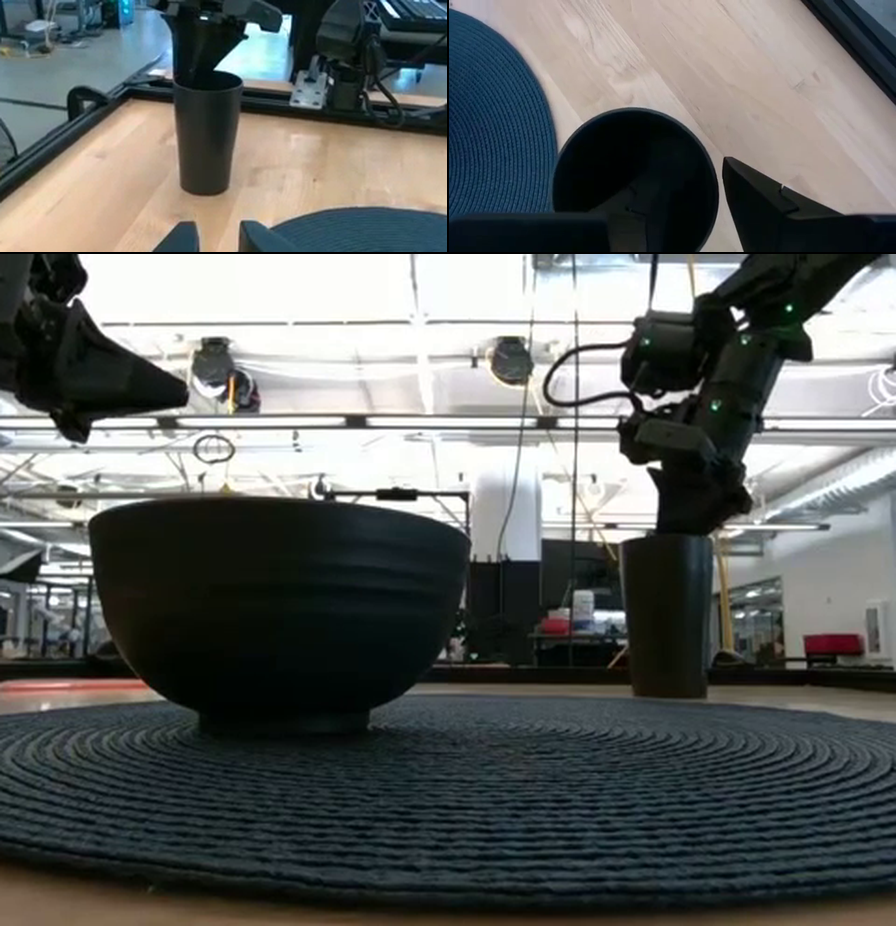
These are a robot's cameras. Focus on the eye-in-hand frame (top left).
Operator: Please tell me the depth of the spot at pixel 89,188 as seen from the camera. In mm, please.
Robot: roughly 526 millimeters
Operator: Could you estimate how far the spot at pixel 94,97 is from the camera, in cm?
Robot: roughly 73.5 centimeters
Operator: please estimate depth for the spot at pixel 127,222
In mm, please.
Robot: roughly 469 millimeters
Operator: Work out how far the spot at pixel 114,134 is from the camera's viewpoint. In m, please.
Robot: roughly 0.666 meters
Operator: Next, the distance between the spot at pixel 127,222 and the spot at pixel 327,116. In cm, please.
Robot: roughly 39.8 centimeters
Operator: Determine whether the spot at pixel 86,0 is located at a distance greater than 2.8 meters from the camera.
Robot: yep
